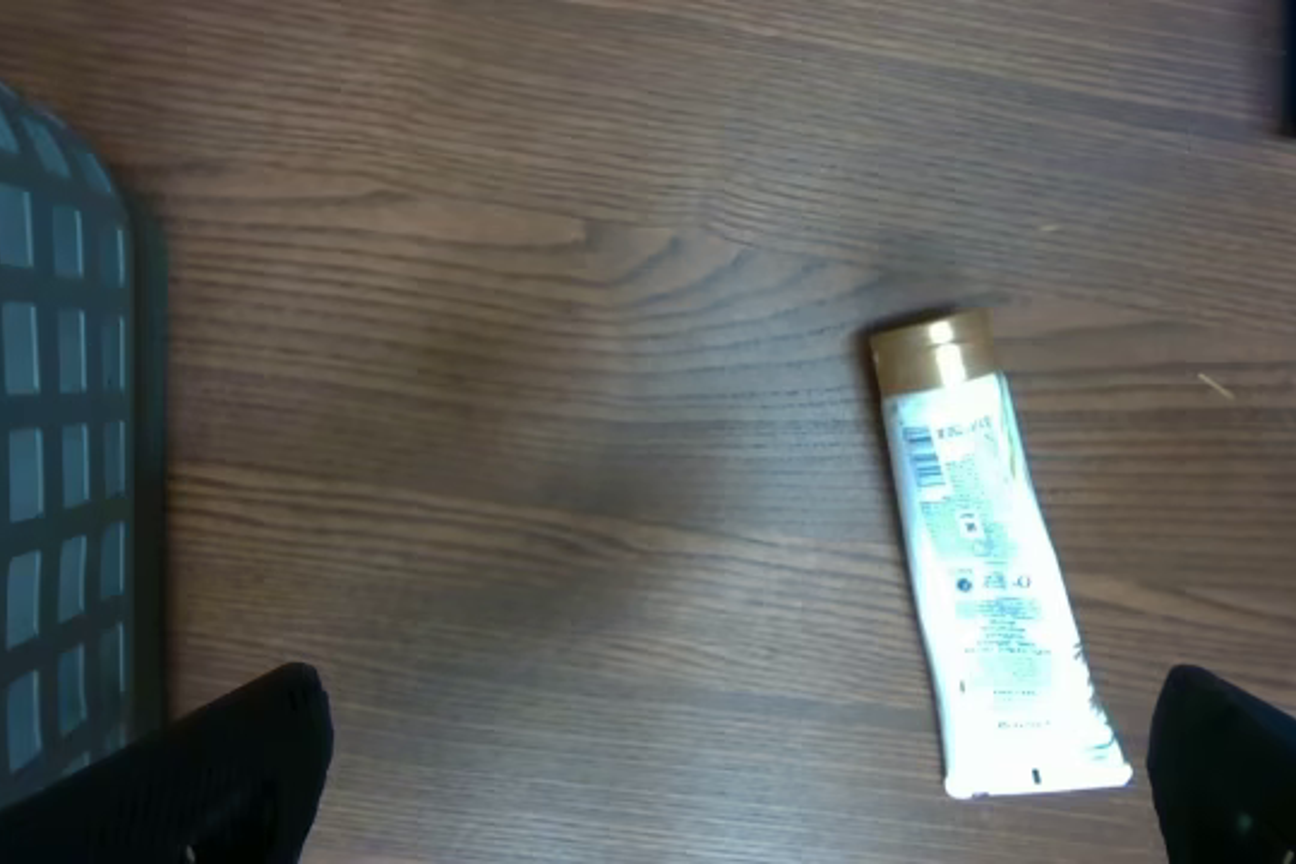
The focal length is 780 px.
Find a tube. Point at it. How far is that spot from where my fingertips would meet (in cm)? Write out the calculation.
Where the fingertips would meet: pixel (721, 711), depth ≈ 9.5 cm
Tube: pixel (1026, 730), depth ≈ 31.7 cm
Forward = object depth - fingertip depth = 31.7 - 9.5 = 22.2 cm
Right of the fingertips ≈ 12.2 cm
Down from the fingertips ≈ 8.7 cm
Total distance = √(forward² + right² + down²) = √(22.2² + 12.2² + 8.7²) = 26.8 cm
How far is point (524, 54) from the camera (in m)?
0.319
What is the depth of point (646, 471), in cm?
33.4
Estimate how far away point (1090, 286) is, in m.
0.345
